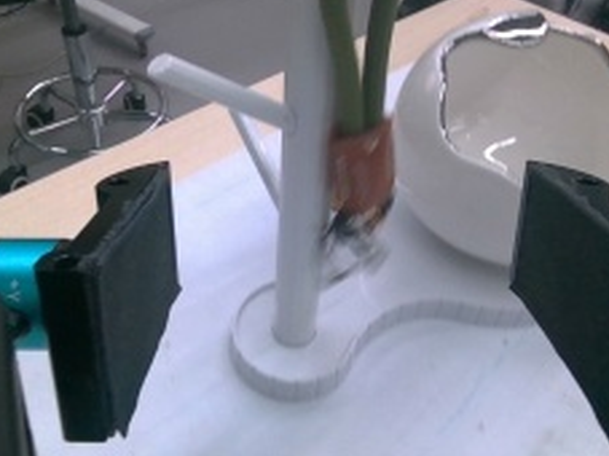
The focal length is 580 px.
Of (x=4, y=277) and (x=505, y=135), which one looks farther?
(x=505, y=135)

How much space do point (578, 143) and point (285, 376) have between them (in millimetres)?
209

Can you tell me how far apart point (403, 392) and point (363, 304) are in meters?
0.044

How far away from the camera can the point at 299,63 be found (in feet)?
0.562

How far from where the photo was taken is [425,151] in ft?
0.870

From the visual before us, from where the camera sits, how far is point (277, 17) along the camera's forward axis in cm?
179.8

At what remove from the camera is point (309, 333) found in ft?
0.864

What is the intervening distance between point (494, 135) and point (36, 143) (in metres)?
1.127

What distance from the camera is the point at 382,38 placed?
17.2 cm

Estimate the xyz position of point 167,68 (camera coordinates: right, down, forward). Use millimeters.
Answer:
(-35, -41, 147)

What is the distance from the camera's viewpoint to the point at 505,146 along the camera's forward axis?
1.116 feet

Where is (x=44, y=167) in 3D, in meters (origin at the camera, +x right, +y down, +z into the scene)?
(-0.555, -0.129, 1.224)

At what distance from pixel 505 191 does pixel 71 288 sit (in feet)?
0.684

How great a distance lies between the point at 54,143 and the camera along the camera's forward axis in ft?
4.173

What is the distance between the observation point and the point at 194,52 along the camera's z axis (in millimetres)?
1616

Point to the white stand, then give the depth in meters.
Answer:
[304,130], 0.185 meters

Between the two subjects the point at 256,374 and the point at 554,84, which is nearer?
the point at 256,374

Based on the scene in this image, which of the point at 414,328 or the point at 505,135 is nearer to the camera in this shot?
the point at 414,328
